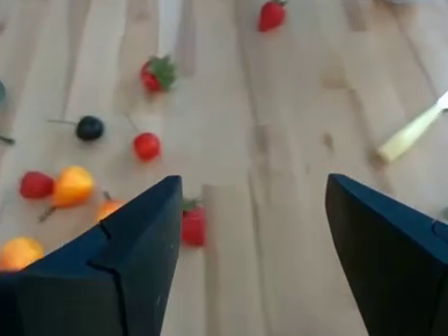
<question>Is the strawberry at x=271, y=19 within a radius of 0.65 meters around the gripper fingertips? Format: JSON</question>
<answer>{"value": true}</answer>
